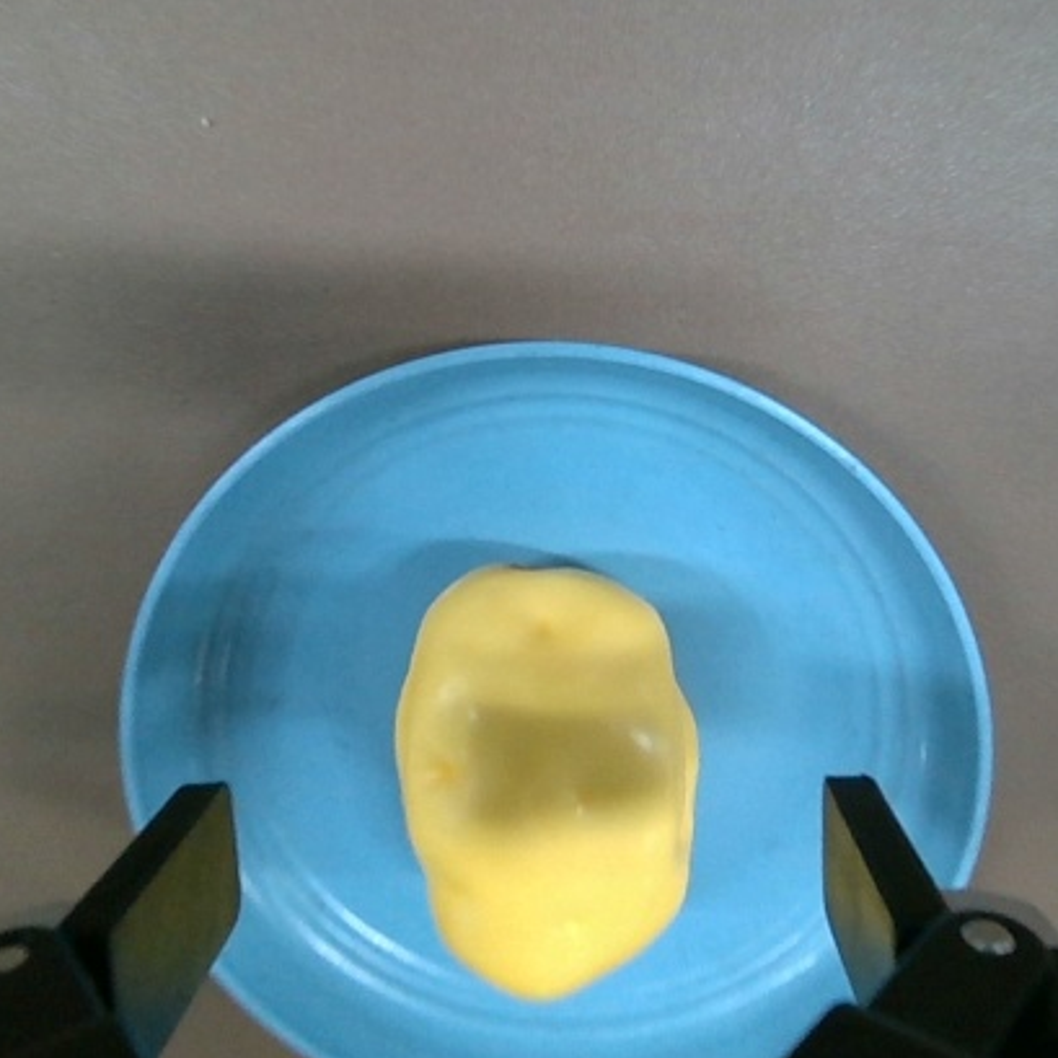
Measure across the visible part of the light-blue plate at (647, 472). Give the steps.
True span: about 19.1 cm
Edges: (122, 704), (986, 704)
Span in the image = 986 - 122 = 864 px
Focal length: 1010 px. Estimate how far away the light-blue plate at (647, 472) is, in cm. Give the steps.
Depth = focal length * true span / span in the image = 1010 * 19.1 / 864 = 22.3 cm
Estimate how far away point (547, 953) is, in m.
0.191
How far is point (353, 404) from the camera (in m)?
0.215
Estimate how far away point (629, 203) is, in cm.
22.1
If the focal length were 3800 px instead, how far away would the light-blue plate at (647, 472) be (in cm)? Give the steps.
Depth = focal length * true span / span in the image = 3800 * 19.1 / 864 = 84.0 cm
